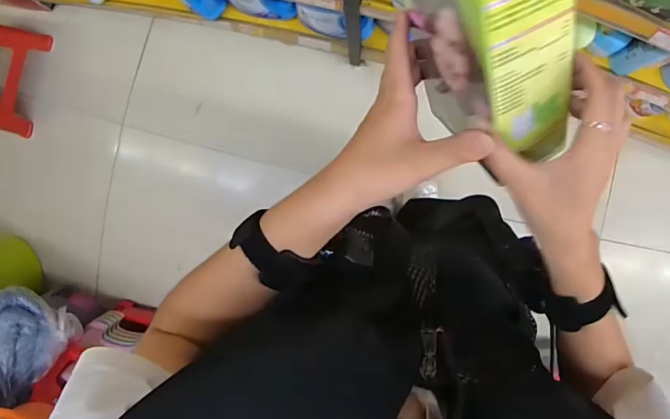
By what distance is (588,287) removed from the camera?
269 mm

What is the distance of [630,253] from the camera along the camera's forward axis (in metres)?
1.248

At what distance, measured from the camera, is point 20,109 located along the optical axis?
127.3 centimetres

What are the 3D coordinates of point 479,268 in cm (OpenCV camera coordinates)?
(14.3, 6.2, 43.1)

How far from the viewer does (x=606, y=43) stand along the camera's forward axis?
0.661 meters

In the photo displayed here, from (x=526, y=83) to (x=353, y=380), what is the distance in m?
0.225

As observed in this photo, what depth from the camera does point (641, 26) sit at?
50.2cm

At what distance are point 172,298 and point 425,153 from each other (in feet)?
0.719

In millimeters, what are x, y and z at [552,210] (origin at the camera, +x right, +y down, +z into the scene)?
(133, 3, 252)

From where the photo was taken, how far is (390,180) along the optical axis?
0.262 meters

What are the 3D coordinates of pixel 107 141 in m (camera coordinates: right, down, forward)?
(-0.748, -0.196, 1.312)

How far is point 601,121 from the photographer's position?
22.7 cm

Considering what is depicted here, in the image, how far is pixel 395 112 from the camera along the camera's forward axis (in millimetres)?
268

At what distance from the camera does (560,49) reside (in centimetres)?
22.1
